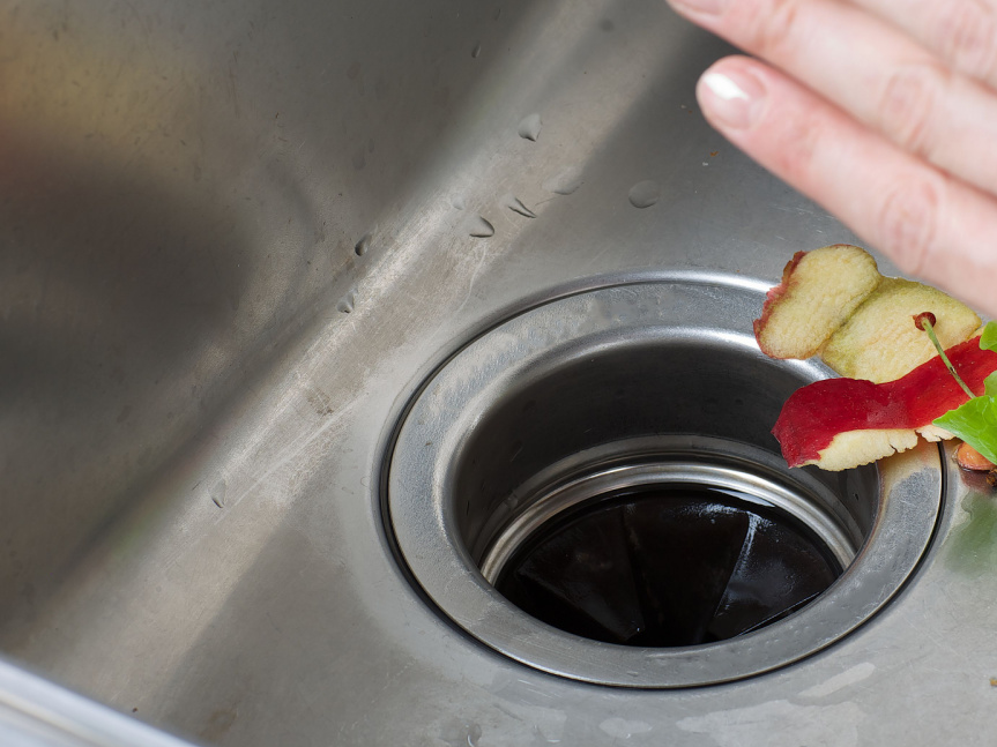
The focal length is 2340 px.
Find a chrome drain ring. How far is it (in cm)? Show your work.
Pixel: (619, 438)
Edges: (395, 438), (936, 513)
Size in pixels = sqrt((936 - 395)**2 + (513 - 438)**2) = 546 px
True size ~ 11.6 cm
Depth = focal length * true size / size in pixels = 2340 * 11.6 / 546 = 49.7 cm
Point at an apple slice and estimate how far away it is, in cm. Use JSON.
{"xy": [875, 411], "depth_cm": 46.9}
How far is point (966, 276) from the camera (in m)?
0.340
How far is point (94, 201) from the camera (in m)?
0.439
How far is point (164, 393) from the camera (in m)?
0.465
